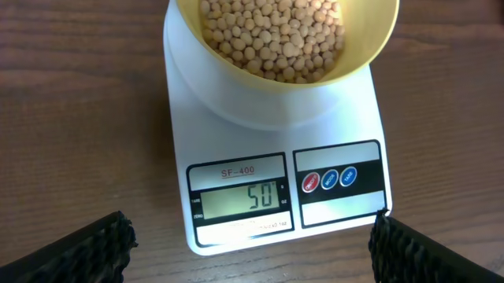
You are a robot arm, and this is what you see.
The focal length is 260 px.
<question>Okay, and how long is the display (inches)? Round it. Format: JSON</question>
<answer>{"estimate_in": 2}</answer>
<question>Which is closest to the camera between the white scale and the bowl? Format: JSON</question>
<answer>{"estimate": "bowl"}</answer>
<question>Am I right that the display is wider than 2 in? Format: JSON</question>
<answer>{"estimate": false}</answer>
